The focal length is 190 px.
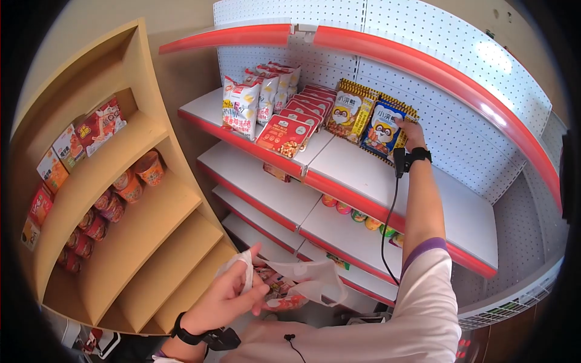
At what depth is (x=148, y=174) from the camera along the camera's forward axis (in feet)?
1.951

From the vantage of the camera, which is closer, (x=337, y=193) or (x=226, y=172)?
(x=337, y=193)

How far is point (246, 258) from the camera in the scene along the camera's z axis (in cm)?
23.3

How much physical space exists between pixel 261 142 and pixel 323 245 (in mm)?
420

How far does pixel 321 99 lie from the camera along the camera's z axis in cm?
57.4

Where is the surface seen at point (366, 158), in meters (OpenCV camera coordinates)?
(0.216, -0.055, 0.500)

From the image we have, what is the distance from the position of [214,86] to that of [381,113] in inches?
32.91

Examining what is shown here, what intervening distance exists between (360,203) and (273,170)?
497mm

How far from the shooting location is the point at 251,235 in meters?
1.290

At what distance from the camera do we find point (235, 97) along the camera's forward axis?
0.447m

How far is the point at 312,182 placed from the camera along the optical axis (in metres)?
0.458

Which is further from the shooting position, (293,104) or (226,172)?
(226,172)

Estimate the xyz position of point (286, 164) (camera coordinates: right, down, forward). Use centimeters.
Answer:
(-1.2, -3.4, 48.2)

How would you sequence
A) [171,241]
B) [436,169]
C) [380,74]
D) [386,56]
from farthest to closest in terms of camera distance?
1. [171,241]
2. [436,169]
3. [380,74]
4. [386,56]

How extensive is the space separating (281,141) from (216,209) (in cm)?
102.6

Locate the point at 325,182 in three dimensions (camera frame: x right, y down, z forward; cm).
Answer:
(8.3, 1.2, 44.5)

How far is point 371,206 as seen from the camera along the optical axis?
0.400 metres

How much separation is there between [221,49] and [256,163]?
61.1cm

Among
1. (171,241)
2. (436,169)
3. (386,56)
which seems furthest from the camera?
(171,241)

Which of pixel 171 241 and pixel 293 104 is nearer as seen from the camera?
pixel 293 104

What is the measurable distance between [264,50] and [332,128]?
419 millimetres

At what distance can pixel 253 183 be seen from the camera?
85.1cm

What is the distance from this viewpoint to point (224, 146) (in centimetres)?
92.7
